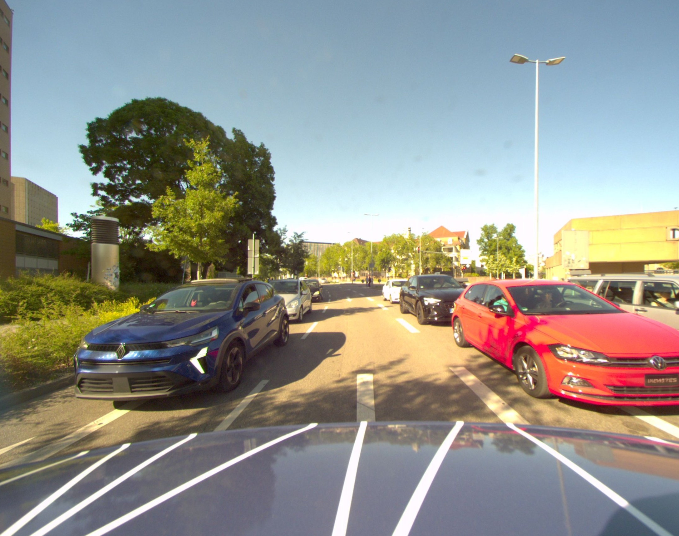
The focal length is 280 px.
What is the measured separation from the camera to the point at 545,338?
10.3 feet

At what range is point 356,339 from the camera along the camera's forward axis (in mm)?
7645

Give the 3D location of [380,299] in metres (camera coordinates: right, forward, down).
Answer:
(3.13, 21.02, 2.39)

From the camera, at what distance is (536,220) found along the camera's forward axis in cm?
1321

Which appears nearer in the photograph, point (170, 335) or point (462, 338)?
point (170, 335)

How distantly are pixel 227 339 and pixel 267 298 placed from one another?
226 centimetres

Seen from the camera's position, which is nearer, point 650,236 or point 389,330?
point 389,330

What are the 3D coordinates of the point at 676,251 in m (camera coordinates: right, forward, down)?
(31.66, 24.09, -1.55)

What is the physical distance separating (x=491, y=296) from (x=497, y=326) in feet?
2.55

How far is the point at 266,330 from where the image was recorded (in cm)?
574

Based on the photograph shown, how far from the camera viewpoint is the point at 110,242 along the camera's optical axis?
14.2 metres

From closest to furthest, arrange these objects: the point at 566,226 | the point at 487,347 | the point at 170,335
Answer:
the point at 170,335
the point at 487,347
the point at 566,226

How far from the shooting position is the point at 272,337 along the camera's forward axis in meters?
5.93

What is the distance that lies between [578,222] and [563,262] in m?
24.1

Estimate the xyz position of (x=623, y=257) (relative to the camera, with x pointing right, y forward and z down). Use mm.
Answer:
(28432, 26035, -1034)

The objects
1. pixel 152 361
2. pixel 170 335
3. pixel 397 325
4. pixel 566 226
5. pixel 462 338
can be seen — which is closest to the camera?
pixel 152 361

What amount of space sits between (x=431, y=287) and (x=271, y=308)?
7469 mm

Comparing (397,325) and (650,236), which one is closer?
(397,325)

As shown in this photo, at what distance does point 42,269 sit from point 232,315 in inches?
1037

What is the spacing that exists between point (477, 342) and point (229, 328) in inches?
158

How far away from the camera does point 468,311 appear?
5291 mm

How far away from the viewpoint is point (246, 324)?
4.81 metres

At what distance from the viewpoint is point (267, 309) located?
239 inches
